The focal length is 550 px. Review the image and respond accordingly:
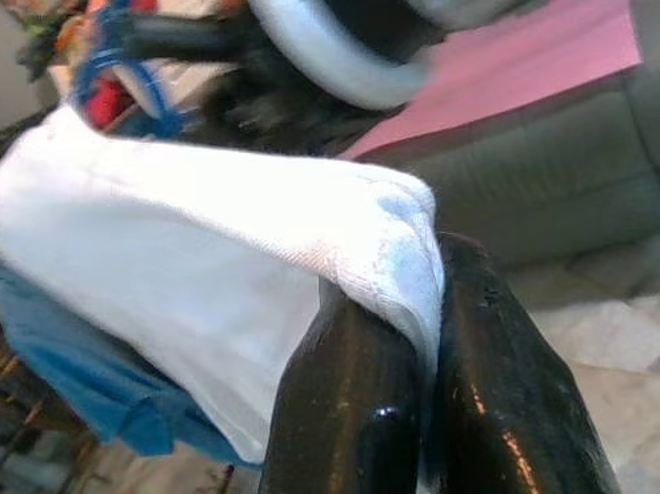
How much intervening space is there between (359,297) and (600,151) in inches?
35.03

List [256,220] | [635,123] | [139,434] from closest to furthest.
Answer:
[256,220] < [139,434] < [635,123]

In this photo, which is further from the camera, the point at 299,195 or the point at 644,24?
the point at 644,24

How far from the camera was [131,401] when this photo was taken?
62.3 cm

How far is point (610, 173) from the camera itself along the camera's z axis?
851 millimetres

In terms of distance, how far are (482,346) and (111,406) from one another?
0.63 meters

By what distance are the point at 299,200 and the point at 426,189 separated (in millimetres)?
18

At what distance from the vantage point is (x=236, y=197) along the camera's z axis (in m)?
0.09

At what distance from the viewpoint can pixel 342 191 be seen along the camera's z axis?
0.07 m

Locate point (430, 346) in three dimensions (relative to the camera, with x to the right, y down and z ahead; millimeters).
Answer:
(12, 12, 64)

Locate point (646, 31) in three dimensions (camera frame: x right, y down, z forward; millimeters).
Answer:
(494, -338, 794)

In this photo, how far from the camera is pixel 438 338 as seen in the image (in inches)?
2.56

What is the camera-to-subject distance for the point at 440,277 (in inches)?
2.71

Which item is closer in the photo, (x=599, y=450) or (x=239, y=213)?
(x=599, y=450)

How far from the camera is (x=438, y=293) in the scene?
0.220ft

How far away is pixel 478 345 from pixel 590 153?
34.89 inches

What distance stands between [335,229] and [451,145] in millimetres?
871

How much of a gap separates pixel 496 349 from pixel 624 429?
962 mm

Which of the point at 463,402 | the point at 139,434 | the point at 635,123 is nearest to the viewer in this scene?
the point at 463,402

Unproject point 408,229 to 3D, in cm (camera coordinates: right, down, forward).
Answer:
(1.0, -0.2, 6.8)

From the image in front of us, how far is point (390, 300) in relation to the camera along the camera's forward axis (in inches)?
2.45

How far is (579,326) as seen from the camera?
1.01 metres

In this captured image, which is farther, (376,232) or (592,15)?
(592,15)
